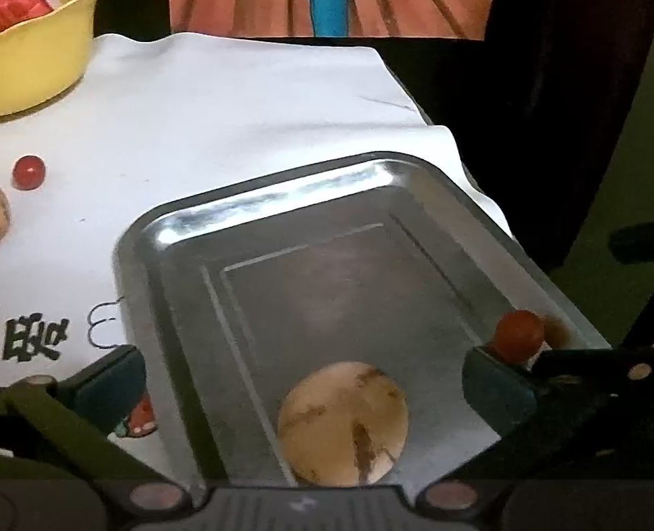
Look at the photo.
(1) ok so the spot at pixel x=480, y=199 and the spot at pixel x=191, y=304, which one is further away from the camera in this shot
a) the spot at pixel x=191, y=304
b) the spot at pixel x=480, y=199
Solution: b) the spot at pixel x=480, y=199
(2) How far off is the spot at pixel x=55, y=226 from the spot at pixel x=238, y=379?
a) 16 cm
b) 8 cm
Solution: a) 16 cm
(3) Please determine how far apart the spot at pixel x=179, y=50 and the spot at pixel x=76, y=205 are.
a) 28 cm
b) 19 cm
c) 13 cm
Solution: a) 28 cm
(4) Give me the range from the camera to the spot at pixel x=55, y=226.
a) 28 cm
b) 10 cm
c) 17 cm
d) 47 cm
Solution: a) 28 cm
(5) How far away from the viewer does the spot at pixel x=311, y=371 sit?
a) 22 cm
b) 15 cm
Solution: a) 22 cm
